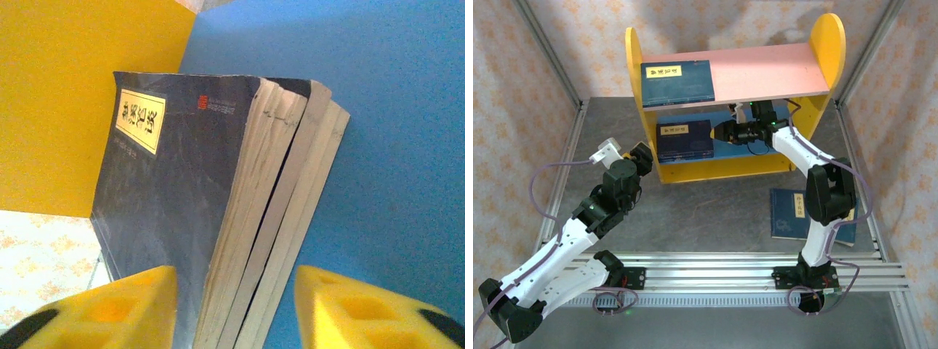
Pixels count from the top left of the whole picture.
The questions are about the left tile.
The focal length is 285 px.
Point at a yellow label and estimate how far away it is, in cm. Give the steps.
Pixel: (141, 119)
Edge pixels: (134, 141), (144, 94)
Size in pixels = √((144 − 134)² + (141 − 94)²) = 48 px
Real size ≈ 3.0 cm
Depth = focal length × real size / size in pixels = 285 × 3.0 / 48 = 17.8 cm
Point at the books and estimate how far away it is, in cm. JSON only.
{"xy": [181, 210], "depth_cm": 11.6}
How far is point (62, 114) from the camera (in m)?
0.214
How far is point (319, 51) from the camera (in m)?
0.135
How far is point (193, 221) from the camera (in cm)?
10.8
